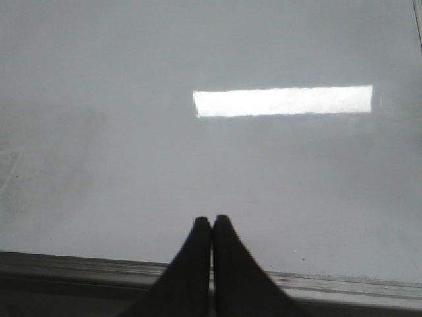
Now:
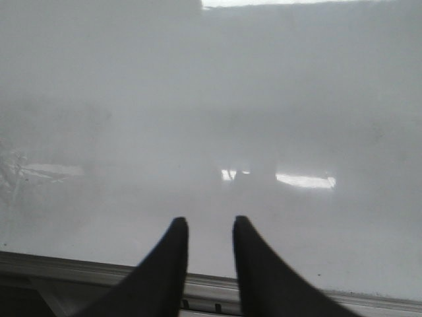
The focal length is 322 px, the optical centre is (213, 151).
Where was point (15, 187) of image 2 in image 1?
[4, 184]
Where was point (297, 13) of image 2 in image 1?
[268, 38]
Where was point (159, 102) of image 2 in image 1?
[152, 105]
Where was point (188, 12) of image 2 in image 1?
[181, 39]
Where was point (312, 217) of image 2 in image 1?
[292, 201]
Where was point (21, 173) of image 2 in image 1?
[13, 170]
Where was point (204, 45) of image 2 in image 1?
[192, 62]
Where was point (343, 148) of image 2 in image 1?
[315, 139]
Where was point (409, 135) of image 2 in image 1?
[371, 126]
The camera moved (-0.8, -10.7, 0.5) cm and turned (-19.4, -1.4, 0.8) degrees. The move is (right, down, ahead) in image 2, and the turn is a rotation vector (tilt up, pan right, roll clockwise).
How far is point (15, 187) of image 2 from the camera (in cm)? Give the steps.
Match in image 1: (4, 184)
Lens distortion: small
Corrected for the turn = (4, 184) rotated by (19.4, 1.4, -0.8) degrees = (10, 77)
Disparity in y = 77 − 187 = -110 px
Pixels from centre = 77 − 151 = -74 px
Depth = (focal length × move down − pixels from centre × move ahead) / disparity = (322 × (-10.7) − (-74) × 0.5) / (-110) = (-3445.4 − (-37)) / (-110) = -3408.4 / (-110) = 31.0 cm
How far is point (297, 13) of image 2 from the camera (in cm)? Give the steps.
Match in image 1: (268, 38)
Lens distortion: small
Corrected for the turn = (268, 38) rotated by (19.4, 1.4, -0.8) degrees = (286, -109)
Disparity in y = -109 − 13 = -122 px
Pixels from centre = -109 − 151 = -260 px
Depth = (focal length × move down − pixels from centre × move ahead) / disparity = (322 × (-10.7) − (-260) × 0.5) / (-122) = (-3445.4 − (-130)) / (-122) = -3315.4 / (-122) = 27.2 cm
